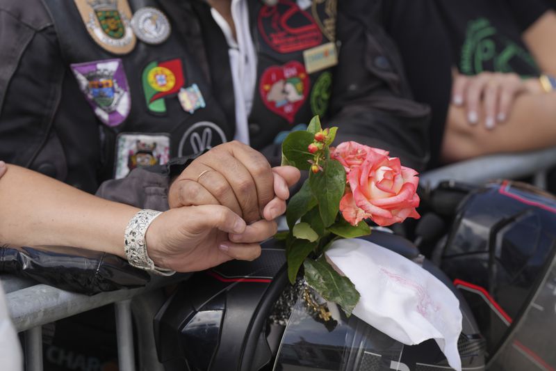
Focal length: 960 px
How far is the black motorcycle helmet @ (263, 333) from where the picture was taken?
around 91.2 centimetres

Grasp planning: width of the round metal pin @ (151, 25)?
around 4.2 centimetres

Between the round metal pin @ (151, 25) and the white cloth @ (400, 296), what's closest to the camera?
the white cloth

